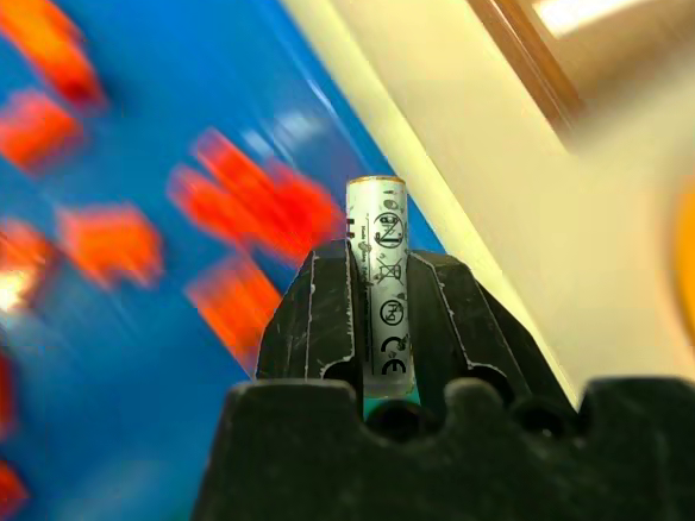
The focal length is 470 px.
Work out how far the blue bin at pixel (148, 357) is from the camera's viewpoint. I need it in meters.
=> Roughly 0.193 meters
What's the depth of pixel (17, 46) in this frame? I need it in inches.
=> Roughly 7.7 inches
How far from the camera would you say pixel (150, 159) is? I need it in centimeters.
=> Roughly 20.3 centimeters
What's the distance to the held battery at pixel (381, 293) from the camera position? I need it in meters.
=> Roughly 0.103 meters
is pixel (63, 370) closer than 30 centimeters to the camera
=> Yes
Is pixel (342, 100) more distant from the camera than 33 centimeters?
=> No
